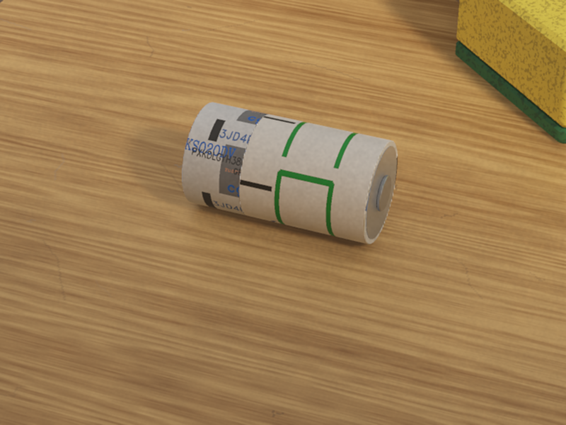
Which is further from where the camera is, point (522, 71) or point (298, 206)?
point (522, 71)

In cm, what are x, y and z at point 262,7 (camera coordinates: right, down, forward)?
(-0.8, -8.1, 61.7)

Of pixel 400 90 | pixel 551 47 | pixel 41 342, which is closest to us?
pixel 41 342

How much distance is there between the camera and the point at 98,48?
0.588 meters

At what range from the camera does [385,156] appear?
477 millimetres

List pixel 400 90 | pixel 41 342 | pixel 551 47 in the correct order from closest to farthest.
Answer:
pixel 41 342
pixel 551 47
pixel 400 90

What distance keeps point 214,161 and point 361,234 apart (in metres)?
0.051

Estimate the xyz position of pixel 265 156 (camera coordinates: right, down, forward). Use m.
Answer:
(-0.005, -0.017, 0.476)

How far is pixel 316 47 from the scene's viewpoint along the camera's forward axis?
0.590 meters

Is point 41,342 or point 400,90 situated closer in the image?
point 41,342

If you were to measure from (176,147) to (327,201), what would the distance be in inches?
3.20

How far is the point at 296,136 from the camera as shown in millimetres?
478

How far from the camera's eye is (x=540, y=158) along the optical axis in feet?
1.735

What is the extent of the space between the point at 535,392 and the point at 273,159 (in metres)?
0.108

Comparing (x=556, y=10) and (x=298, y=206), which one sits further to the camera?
(x=556, y=10)

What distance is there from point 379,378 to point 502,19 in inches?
6.61

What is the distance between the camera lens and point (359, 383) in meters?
0.434

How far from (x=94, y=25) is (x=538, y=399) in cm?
25.7

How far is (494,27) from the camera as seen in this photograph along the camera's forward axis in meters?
0.554

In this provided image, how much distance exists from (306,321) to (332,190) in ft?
0.137

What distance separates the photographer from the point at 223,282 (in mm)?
471

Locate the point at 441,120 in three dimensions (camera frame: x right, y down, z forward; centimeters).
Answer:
(5.6, -3.3, 54.9)

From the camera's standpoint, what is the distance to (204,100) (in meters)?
0.558
